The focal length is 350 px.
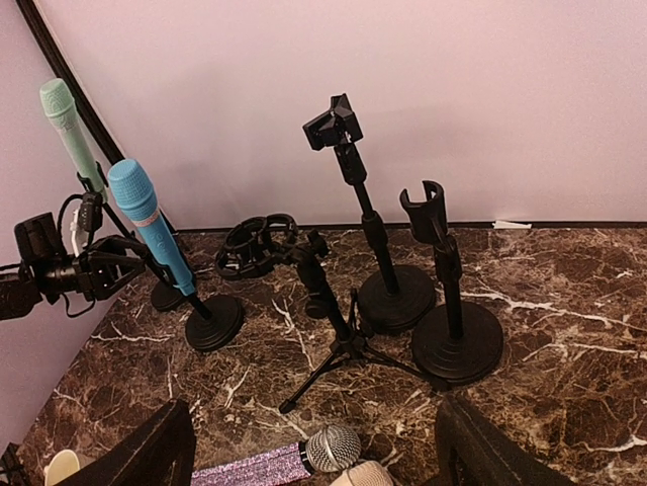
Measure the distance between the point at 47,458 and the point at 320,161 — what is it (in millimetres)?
775

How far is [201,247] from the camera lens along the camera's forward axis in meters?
0.773

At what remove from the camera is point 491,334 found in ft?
1.162

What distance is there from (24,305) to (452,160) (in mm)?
672

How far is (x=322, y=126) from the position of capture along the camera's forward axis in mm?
304

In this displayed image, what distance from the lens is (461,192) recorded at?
514mm

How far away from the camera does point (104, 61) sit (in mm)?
579

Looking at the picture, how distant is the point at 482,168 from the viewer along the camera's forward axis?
0.467 meters

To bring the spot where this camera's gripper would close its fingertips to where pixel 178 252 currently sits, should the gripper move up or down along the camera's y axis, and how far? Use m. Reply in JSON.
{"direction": "up", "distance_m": 0.040}

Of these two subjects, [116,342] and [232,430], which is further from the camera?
[116,342]

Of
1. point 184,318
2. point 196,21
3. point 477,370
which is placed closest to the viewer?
point 477,370

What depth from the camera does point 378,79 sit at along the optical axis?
438 millimetres

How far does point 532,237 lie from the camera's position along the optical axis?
0.448m

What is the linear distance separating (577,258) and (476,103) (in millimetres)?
257

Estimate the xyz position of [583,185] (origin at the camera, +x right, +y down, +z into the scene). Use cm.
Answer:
(40.4, -8.7, 40.6)

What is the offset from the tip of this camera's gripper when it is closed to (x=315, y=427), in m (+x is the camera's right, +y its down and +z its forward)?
(0.002, 0.164, 0.276)

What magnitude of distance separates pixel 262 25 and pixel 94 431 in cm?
71.7

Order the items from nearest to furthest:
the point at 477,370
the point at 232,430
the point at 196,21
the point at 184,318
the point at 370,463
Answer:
the point at 370,463, the point at 477,370, the point at 232,430, the point at 196,21, the point at 184,318

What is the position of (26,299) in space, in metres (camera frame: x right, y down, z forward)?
(-0.419, 0.081, 0.381)

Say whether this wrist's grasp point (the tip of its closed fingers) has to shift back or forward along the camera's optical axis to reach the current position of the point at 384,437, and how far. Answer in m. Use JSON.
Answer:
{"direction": "forward", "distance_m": 0.238}

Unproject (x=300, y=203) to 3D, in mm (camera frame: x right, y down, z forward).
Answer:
(-26, -79, 671)

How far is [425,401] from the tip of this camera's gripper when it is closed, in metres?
0.307

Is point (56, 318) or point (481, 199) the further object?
point (56, 318)

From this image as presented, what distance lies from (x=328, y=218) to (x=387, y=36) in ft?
1.189

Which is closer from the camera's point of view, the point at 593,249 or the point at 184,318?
the point at 593,249

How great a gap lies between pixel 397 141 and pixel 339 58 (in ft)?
0.495

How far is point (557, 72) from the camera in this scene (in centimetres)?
32.4
